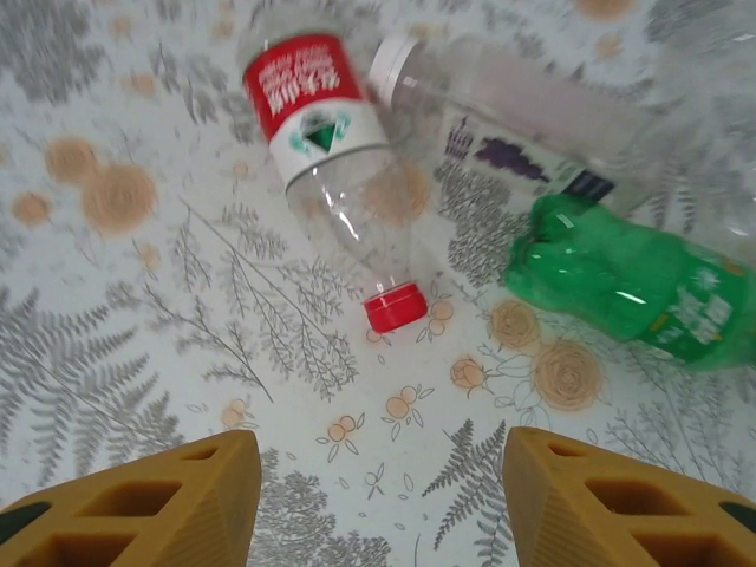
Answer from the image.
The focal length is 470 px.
Operator: Which half of the frame is the better place to drop a tool that must not touch the green bottle located at x=626, y=278, left or right?
Robot: left
Operator: Would a small rightward step of the gripper, as seen by the wrist camera, shrink its side-to-side gap to the green bottle located at x=626, y=278?
Robot: yes
